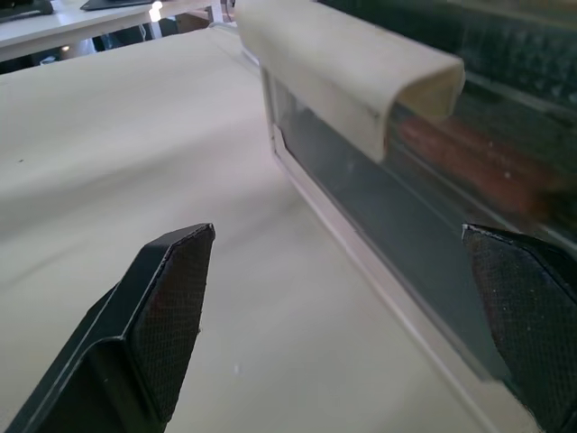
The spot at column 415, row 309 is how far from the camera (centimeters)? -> roughly 18.8 centimeters
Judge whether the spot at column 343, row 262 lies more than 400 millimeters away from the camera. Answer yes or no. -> no
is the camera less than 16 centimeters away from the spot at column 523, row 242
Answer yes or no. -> yes
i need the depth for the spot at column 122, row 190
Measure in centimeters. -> roughly 35.0 centimeters
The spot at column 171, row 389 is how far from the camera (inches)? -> roughly 2.8 inches
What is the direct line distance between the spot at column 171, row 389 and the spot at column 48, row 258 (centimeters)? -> roughly 27.8 centimeters
